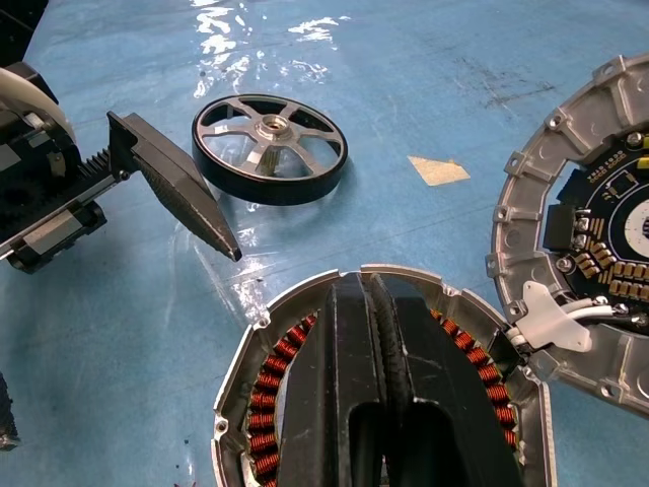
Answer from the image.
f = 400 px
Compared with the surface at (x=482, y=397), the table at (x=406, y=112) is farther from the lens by 20.1 cm.
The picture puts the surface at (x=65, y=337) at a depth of 17.0 cm.
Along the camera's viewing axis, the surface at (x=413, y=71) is 29.7 cm out.
